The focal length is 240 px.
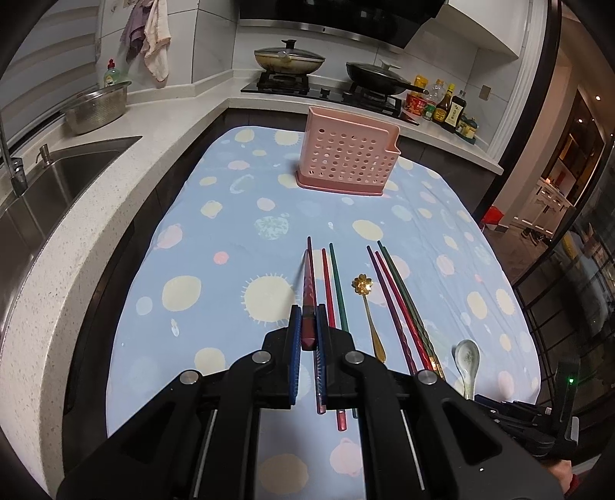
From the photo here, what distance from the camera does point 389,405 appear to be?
55mm

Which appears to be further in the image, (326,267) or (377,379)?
(326,267)

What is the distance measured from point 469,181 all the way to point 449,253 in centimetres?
84.6

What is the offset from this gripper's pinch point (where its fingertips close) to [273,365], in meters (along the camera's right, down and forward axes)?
(-0.012, 0.007, -0.053)

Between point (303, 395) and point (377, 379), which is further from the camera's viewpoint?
point (303, 395)

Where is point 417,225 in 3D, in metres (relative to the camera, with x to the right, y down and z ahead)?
(0.213, -0.046, 0.425)

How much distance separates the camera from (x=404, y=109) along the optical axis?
3.559 feet

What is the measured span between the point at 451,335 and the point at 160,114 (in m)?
0.836

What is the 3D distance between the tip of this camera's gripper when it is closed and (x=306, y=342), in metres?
0.023

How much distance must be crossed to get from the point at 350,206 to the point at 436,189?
1.071 ft

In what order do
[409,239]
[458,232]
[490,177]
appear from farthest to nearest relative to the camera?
[490,177] → [458,232] → [409,239]

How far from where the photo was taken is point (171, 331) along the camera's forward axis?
0.213m

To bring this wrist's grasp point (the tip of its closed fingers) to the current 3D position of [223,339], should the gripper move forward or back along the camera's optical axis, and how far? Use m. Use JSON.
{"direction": "forward", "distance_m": 0.093}

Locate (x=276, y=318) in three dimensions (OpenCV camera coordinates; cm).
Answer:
(-3.5, 7.7, 25.4)

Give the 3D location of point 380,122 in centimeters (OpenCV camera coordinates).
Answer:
(14.2, -24.9, 39.9)

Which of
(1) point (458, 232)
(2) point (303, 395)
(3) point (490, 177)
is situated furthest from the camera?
(3) point (490, 177)

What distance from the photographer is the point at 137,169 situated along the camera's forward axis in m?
0.299

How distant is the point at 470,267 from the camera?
14.91 inches

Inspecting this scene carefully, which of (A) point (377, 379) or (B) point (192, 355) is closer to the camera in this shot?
(A) point (377, 379)

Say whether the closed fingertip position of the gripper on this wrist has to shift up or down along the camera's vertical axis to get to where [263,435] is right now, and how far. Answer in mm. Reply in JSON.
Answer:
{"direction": "down", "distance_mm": 137}

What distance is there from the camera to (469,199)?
102.6 centimetres

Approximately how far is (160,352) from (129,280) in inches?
5.50

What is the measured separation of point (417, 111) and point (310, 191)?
1090 millimetres

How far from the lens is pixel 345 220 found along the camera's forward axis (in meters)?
0.390

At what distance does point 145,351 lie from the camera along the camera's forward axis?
0.624 ft

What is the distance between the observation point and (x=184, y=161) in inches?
17.61

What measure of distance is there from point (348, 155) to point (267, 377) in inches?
15.28
